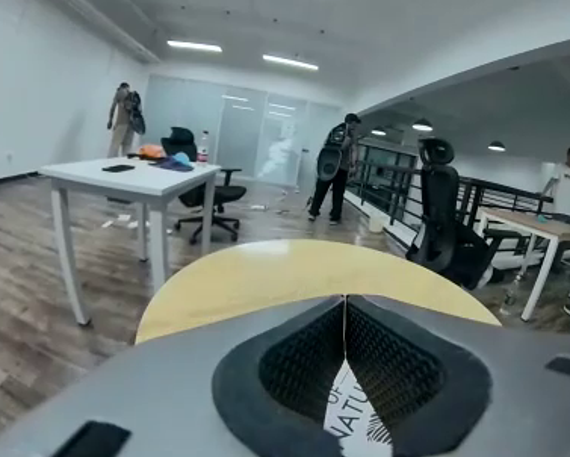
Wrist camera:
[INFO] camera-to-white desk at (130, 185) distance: 0.79 m
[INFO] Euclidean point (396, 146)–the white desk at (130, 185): 6.03 m
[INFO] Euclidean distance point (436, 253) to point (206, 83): 6.03 m
